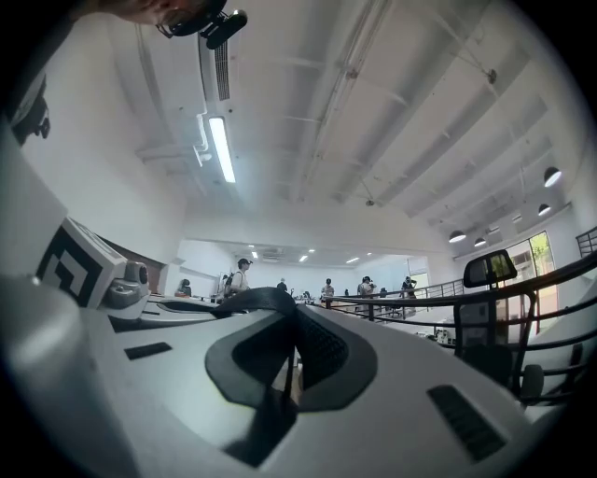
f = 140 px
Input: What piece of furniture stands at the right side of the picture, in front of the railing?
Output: An office chair
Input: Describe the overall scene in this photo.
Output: A wide fisheye view shows a bright indoor workspace with white walls and a high white ceiling with exposed beams. A pale surface with a dark gripper fills the foreground, with a black chair and a dark railing on the right. Several people are standing in the background, and ceiling lights and windows brighten the room.
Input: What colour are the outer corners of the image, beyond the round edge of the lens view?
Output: Black
Input: I need to know which is nearer the camera, the spot at pixel <428, 221> or the point near <250, 299>.
Output: point near <250, 299>
Input: For this image, is the spot at pixel <194, 173> less than 2 metres away from the camera? Answer yes or no.
Output: no
